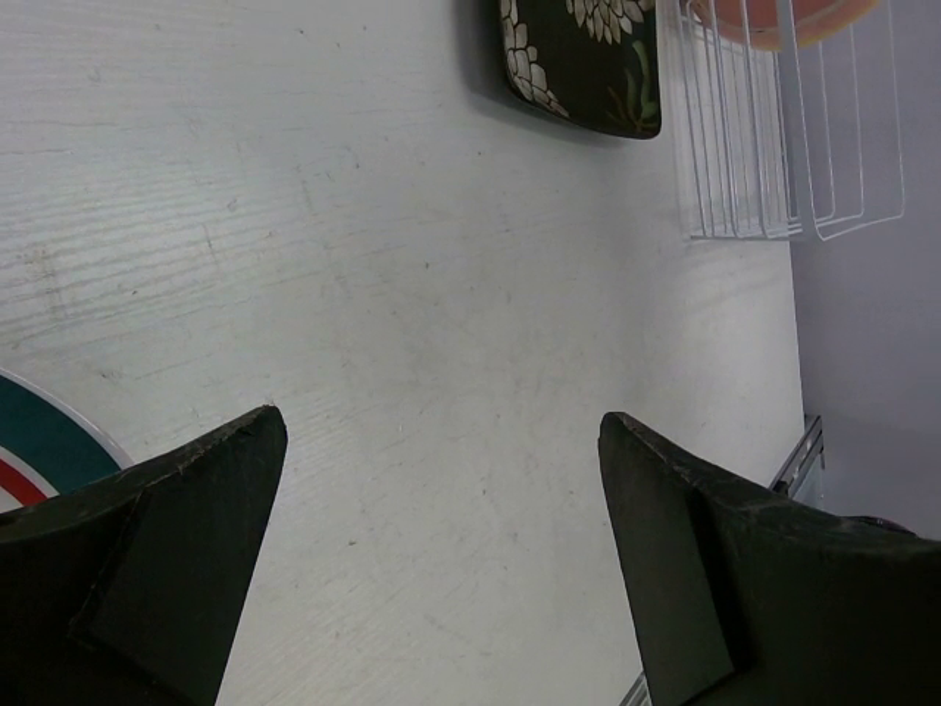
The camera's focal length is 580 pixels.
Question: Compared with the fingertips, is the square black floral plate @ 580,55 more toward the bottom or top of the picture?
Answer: Top

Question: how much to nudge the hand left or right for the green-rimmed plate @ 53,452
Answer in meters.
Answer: 0.12 m left

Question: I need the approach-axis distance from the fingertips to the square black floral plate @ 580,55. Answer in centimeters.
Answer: 33 cm

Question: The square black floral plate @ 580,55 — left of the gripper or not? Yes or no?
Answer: No

